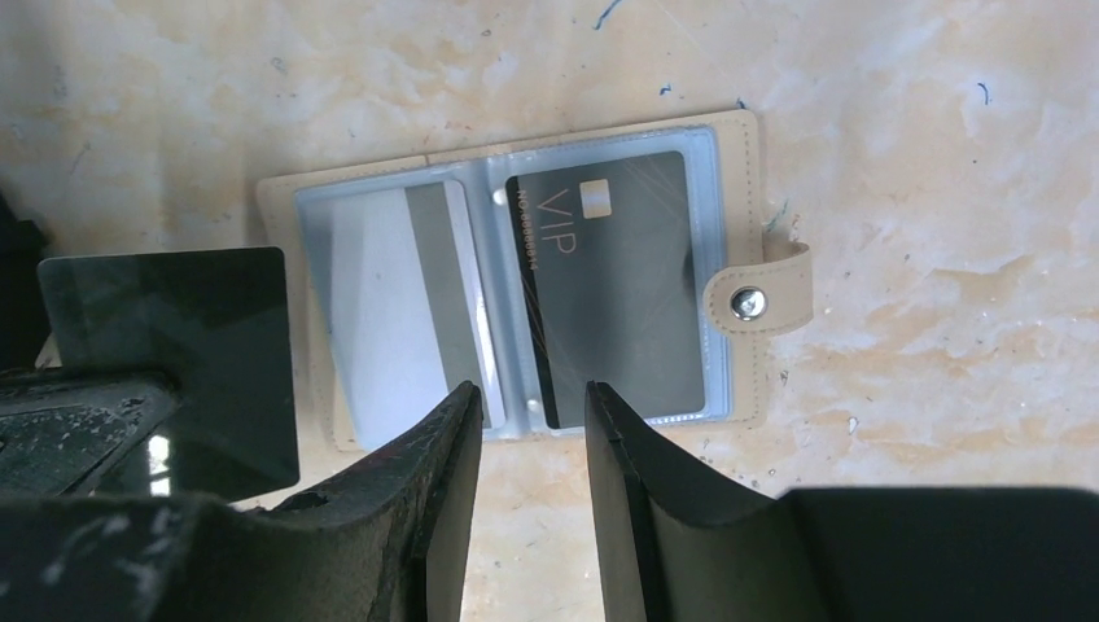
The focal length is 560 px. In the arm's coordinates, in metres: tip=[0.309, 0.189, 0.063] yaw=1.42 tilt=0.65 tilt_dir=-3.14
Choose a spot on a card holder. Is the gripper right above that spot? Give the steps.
Card holder: at (513, 264)
Where the gripper would land: (549, 351)
Error right in the picture: about -0.012 m
Error up in the picture: about 0.028 m
Picture right, in the arm's axes = (cos(yaw), sin(yaw)) = (cos(1.42), sin(1.42)) = (0.150, 0.989)
Picture up, in the arm's axes = (-sin(yaw), cos(yaw)) = (-0.989, 0.150)
Move = error right * picture right + error up * picture up = -0.012 * (0.150, 0.989) + 0.028 * (-0.989, 0.150) = (-0.029, -0.008) m
Target = tip + move = (0.309, 0.189) + (-0.029, -0.008) = (0.280, 0.181) m
Length of the move = sqrt((-0.029)^2 + (-0.008)^2) = 0.030 m
Lined up (within 0.02 m)? 0.030 >= 0.02, so no
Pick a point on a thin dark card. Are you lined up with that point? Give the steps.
Thin dark card: at (600, 214)
Where the gripper would land: (549, 351)
Error right in the picture: about 0.015 m
Error up in the picture: about 0.045 m
Picture right, in the arm's axes = (cos(yaw), sin(yaw)) = (cos(1.42), sin(1.42)) = (0.150, 0.989)
Picture up, in the arm's axes = (-sin(yaw), cos(yaw)) = (-0.989, 0.150)
Move = error right * picture right + error up * picture up = 0.015 * (0.150, 0.989) + 0.045 * (-0.989, 0.150) = (-0.042, 0.022) m
Target = tip + move = (0.309, 0.189) + (-0.042, 0.022) = (0.267, 0.211) m
Length of the move = sqrt((-0.042)^2 + 0.022^2) = 0.047 m
Lined up (within 0.02 m)? 0.047 >= 0.02, so no
